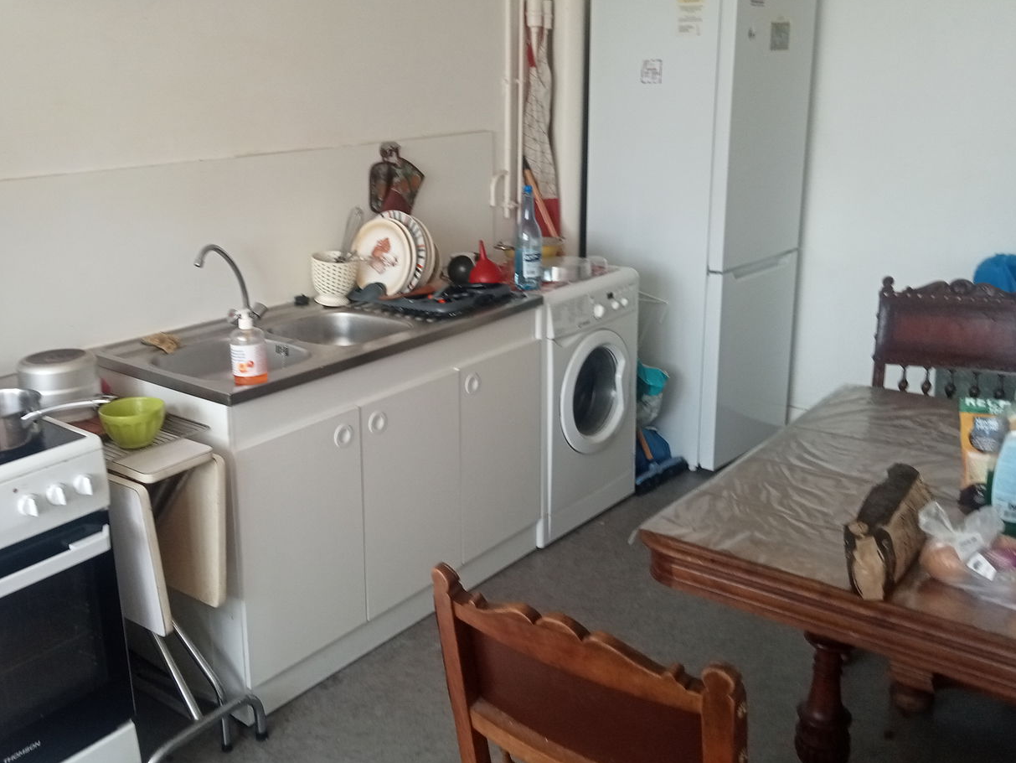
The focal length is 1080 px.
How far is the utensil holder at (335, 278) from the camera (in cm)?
330.2
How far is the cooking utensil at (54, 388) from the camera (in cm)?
260.0
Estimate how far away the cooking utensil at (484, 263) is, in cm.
339.2
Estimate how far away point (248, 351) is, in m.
2.496
